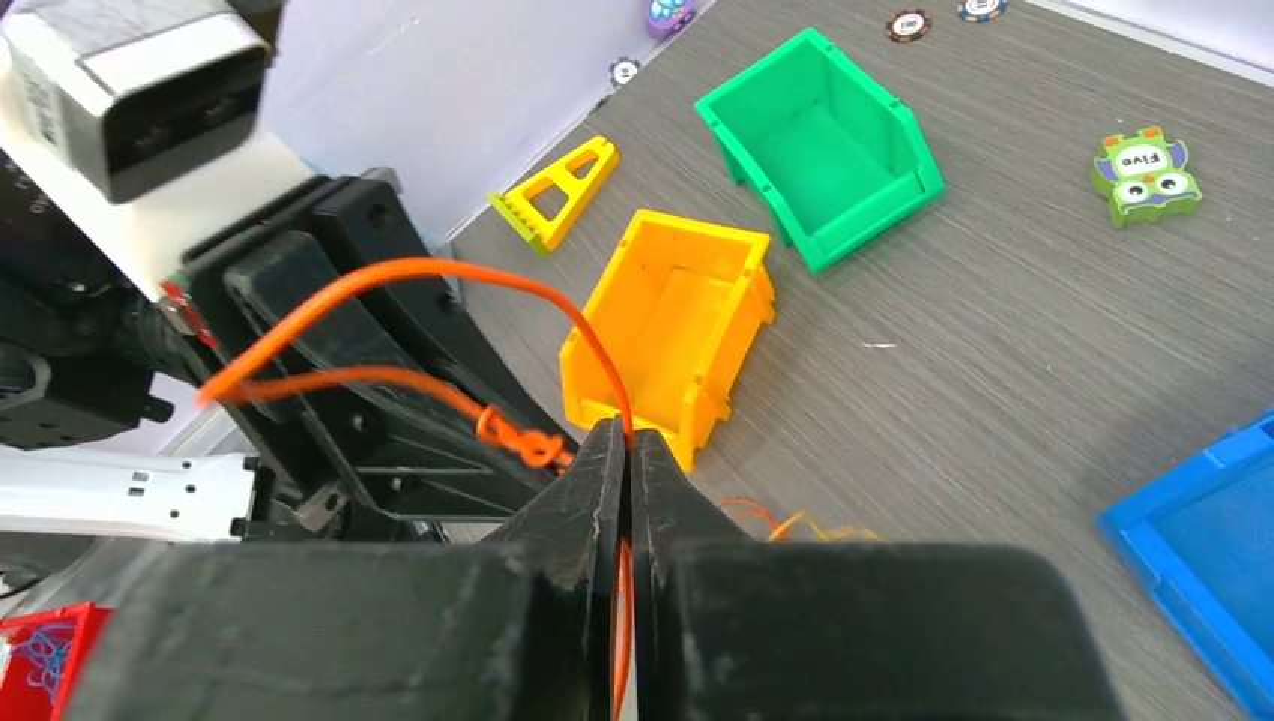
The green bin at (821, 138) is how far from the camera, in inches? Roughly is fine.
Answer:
23 in.
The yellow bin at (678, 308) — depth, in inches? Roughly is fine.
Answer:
23 in.
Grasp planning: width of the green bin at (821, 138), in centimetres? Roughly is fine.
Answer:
13 cm.
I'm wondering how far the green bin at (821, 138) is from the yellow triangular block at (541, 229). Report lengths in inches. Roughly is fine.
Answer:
11 in.
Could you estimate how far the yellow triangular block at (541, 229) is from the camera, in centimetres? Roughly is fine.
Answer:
66 cm.
